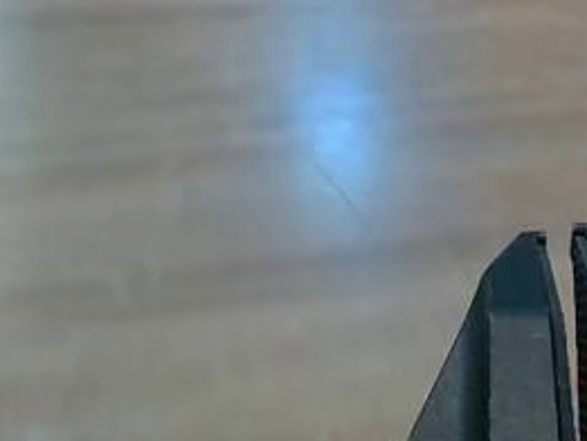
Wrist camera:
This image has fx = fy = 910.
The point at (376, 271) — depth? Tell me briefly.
Around 32.6 centimeters.
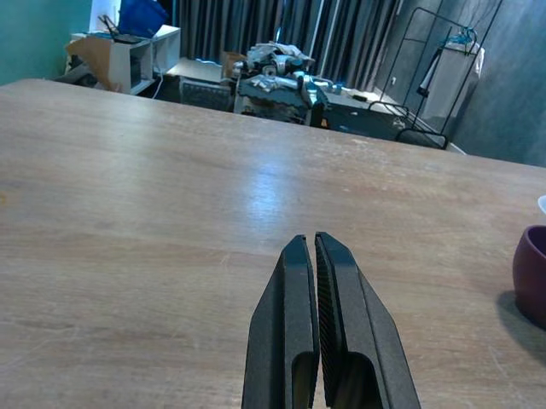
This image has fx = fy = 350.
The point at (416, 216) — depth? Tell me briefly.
Around 42.5 centimeters.
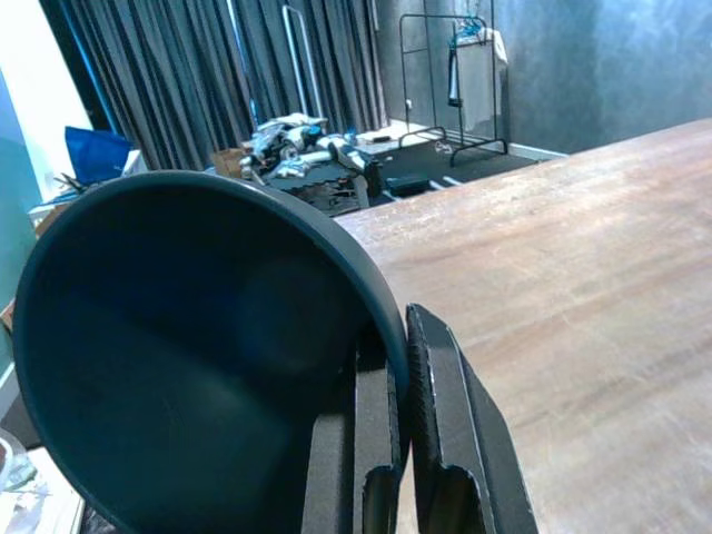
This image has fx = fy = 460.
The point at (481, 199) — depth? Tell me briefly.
Around 70.6 centimeters.
